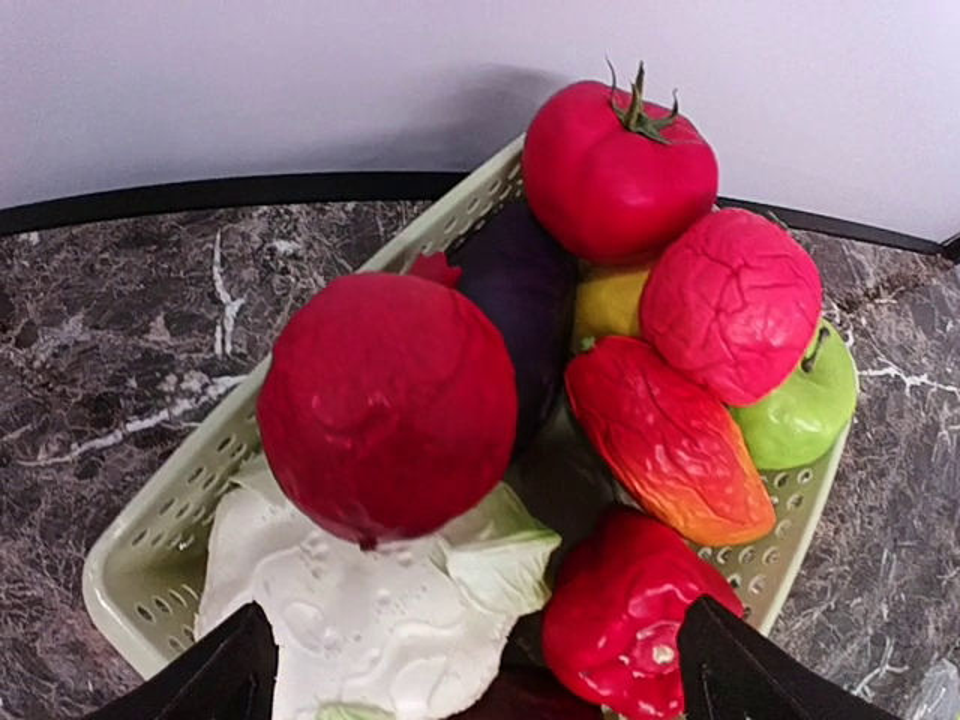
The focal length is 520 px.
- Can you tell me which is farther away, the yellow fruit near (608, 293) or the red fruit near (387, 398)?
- the yellow fruit
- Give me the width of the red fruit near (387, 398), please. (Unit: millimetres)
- 68 millimetres
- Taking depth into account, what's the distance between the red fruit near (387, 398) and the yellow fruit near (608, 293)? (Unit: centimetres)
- 14 centimetres
